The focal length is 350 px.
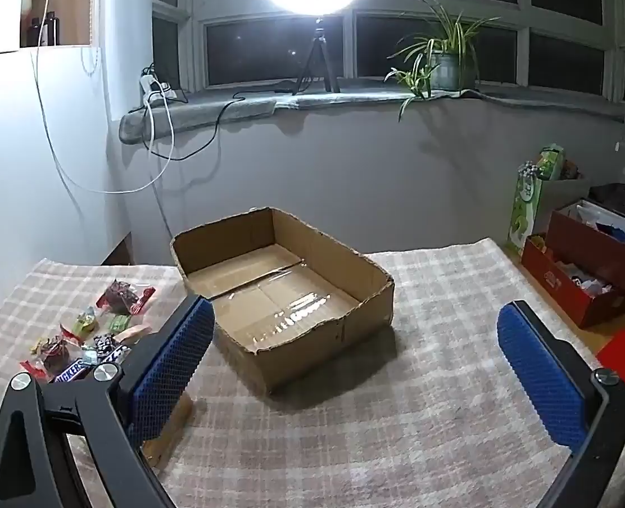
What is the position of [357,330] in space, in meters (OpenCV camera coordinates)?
(0.042, 0.074, 0.327)

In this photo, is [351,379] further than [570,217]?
No

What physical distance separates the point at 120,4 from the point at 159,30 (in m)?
0.44

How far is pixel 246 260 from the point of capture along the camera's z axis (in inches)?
19.69

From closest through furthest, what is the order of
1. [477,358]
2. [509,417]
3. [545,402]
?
1. [545,402]
2. [509,417]
3. [477,358]

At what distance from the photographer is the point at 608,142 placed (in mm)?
757

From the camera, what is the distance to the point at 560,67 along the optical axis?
1294 mm

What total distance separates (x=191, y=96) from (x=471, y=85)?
1059mm

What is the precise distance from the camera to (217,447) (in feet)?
0.82

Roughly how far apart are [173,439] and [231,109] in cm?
70.6

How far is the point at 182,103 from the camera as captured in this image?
33.25 inches

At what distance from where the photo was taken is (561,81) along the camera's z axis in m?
1.33

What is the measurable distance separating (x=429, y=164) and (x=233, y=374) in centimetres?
70.8

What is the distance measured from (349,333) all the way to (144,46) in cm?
106.3

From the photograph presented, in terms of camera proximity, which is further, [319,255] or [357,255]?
[319,255]

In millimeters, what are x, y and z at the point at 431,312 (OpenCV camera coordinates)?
(135, 70, 382)

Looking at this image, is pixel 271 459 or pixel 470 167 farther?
pixel 470 167

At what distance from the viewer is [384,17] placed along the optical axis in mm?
1247

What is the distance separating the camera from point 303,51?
136.1 centimetres

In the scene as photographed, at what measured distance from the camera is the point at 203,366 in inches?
13.17

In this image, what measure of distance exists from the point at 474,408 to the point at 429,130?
69.5cm

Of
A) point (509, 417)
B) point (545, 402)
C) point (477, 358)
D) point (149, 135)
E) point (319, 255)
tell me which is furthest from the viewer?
point (149, 135)

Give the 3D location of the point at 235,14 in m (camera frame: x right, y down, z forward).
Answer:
(-0.372, -1.019, 1.227)
